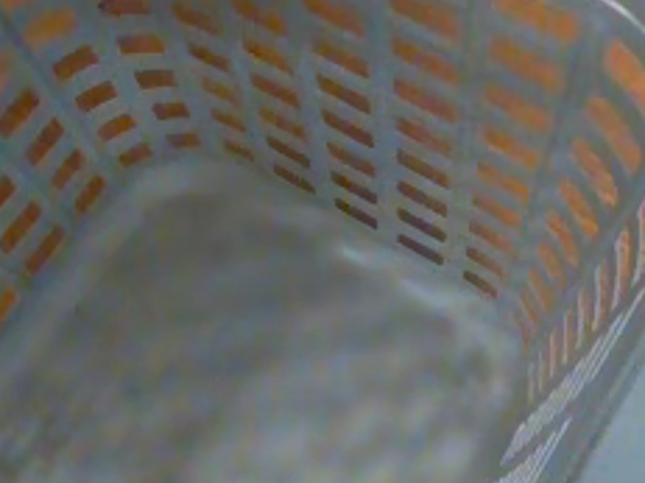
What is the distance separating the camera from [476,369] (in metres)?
0.420

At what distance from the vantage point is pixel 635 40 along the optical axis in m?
0.225

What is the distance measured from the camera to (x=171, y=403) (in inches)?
17.20

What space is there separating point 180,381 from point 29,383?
2.85 inches

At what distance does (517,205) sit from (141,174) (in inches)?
8.56

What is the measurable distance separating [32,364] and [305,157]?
165mm

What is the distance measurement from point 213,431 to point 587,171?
8.89 inches

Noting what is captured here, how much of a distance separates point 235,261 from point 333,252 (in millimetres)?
49

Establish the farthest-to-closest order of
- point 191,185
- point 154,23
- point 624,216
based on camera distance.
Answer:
point 191,185
point 154,23
point 624,216

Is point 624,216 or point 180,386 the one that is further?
point 180,386

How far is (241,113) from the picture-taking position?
430mm

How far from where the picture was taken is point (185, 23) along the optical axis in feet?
1.280

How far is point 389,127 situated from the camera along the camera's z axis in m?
0.353

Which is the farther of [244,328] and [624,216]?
[244,328]

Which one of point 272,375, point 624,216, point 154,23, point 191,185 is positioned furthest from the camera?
point 191,185

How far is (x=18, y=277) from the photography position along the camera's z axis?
17.63 inches

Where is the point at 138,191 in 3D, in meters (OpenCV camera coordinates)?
(-0.092, -0.025, 0.479)

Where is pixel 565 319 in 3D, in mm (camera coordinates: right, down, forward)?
(87, 28, 317)

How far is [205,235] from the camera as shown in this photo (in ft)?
1.539

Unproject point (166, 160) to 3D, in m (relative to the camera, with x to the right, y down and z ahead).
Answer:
(-0.078, -0.041, 0.481)

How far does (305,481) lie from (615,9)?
26.4 cm

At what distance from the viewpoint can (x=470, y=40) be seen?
0.905ft
